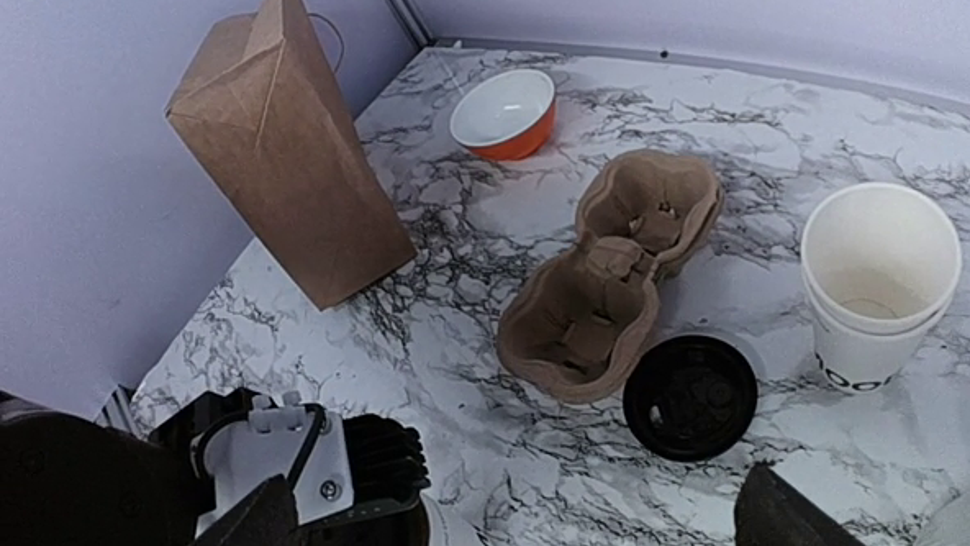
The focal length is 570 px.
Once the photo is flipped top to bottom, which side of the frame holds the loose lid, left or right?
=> right
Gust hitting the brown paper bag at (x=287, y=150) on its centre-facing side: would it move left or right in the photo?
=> left
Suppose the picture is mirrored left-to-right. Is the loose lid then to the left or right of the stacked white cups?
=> right
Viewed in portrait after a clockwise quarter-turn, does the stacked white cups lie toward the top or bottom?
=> bottom
